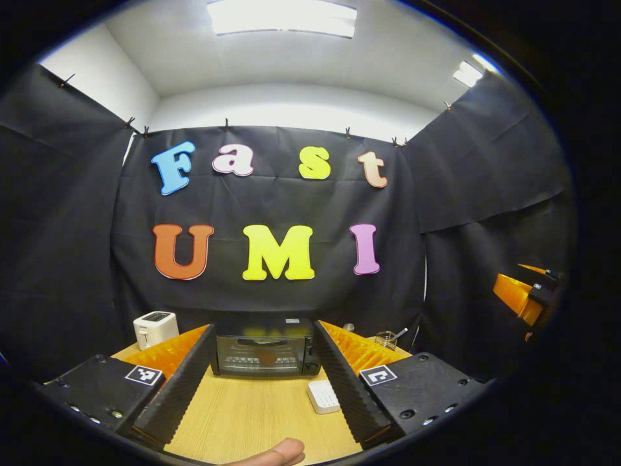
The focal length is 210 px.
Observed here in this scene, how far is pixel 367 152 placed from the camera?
1.188 metres

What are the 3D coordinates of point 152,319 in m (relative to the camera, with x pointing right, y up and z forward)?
(-0.543, -0.358, 0.512)

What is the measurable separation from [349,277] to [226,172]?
85.1cm

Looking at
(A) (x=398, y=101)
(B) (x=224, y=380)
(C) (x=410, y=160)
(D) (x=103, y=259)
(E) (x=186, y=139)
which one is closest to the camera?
(B) (x=224, y=380)

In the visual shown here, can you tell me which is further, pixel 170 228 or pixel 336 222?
pixel 336 222

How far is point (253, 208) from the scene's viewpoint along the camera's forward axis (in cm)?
94.8

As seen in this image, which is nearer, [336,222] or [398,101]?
[336,222]

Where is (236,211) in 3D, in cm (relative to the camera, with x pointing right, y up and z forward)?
(-34.5, 11.8, 92.0)

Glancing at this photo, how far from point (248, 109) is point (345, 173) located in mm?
1170

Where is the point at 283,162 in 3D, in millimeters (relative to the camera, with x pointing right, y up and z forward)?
(-132, 426, 1029)

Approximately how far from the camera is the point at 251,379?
467 mm

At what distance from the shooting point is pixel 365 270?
98.8 cm

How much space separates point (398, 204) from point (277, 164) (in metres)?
0.734

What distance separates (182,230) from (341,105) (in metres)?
1.928

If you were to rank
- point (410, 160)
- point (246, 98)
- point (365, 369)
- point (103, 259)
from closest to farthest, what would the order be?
point (365, 369) → point (103, 259) → point (410, 160) → point (246, 98)

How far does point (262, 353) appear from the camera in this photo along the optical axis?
479 mm

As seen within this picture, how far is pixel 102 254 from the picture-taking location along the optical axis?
550 millimetres

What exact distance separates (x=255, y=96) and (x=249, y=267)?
1780 mm

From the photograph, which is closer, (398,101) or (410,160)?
(410,160)

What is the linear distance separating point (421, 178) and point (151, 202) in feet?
5.119

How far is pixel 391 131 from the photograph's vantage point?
5.655 feet

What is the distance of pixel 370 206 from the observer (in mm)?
1088

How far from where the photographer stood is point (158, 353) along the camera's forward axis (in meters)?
0.072
